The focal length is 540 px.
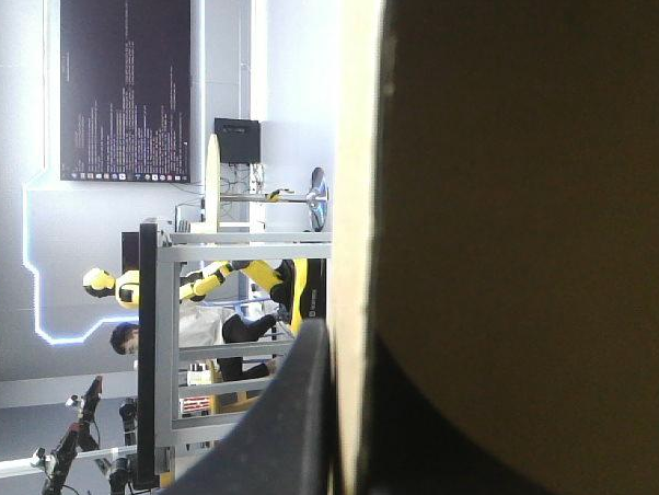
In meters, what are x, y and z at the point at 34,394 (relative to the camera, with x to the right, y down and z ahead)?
(-1.608, 0.800, 3.050)

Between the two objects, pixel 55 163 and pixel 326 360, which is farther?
pixel 55 163

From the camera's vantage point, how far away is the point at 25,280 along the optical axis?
10.047 ft

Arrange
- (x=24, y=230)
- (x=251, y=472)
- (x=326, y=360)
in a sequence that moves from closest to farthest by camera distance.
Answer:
(x=251, y=472) < (x=326, y=360) < (x=24, y=230)

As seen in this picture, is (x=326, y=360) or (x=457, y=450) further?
(x=326, y=360)

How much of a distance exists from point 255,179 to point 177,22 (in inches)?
44.10

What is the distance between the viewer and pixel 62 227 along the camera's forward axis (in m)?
3.111

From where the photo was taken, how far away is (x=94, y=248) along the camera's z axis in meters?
3.143

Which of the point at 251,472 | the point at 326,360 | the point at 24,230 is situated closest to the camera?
the point at 251,472

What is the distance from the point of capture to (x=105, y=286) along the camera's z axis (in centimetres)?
217.2

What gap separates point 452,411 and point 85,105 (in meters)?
3.502

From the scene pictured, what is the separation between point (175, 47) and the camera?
334.3 centimetres

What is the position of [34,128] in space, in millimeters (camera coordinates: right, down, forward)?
(-1691, -685, 3113)

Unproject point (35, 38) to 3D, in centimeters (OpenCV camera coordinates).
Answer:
(-171.7, -122.3, 314.4)

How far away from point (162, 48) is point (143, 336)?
8.586 feet

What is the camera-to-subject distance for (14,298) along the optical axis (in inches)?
120.02

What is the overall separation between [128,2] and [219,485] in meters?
3.774

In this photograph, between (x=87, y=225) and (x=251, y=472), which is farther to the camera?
(x=87, y=225)

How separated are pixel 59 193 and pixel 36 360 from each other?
937 millimetres

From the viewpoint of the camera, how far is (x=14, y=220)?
3066 mm

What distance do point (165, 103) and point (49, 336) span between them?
149.3 centimetres

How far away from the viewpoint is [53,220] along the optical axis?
310.3 cm

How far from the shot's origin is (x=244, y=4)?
3.528m
